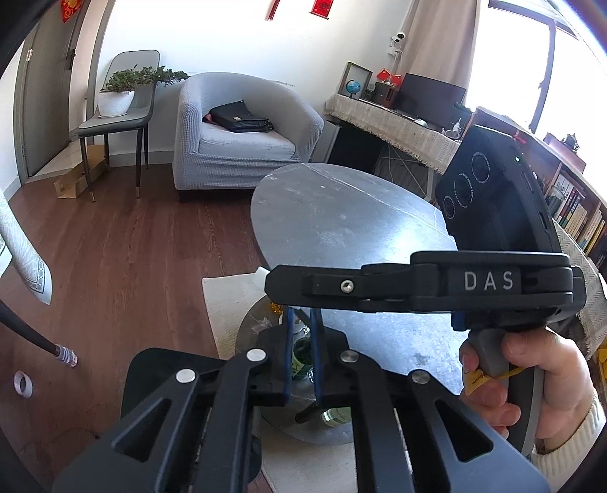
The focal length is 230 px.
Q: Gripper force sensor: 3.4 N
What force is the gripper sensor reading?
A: The gripper force sensor reads 3.4 N.
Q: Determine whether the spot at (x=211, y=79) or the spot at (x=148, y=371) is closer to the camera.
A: the spot at (x=148, y=371)
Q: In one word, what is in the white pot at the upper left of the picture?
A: Plant
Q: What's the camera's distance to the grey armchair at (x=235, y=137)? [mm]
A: 958 millimetres
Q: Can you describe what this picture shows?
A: A hand holds a black gripper device marked DAS in a room with a wooden floor, a grey table, an armchair, a potted plant on a chair, and a desk by a bright window.
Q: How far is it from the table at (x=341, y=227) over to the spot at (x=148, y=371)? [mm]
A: 405 millimetres
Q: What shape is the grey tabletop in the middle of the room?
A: The grey tabletop has a rounded, oval shape.
